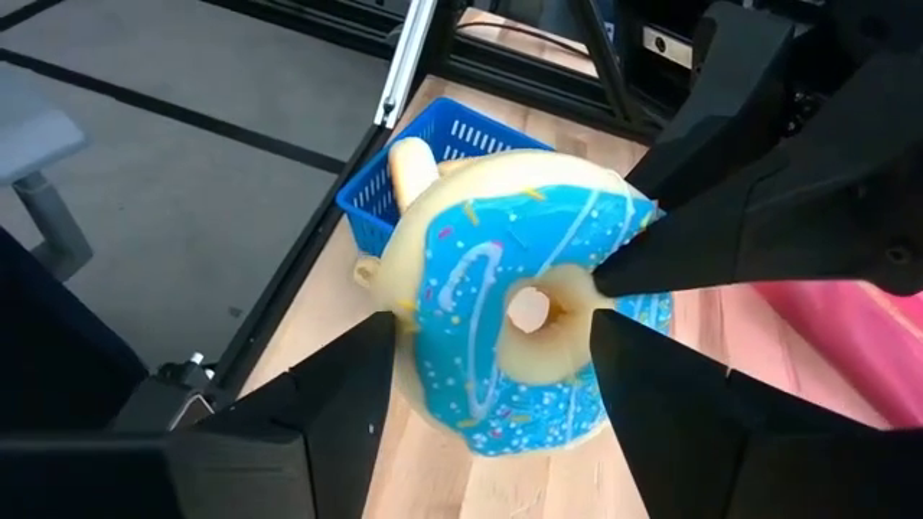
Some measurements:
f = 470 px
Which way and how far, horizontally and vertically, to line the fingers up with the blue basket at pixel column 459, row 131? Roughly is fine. left: 10 mm, up: 17 mm
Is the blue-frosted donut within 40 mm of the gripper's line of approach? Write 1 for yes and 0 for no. 1
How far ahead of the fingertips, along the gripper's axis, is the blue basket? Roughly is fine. 315 mm
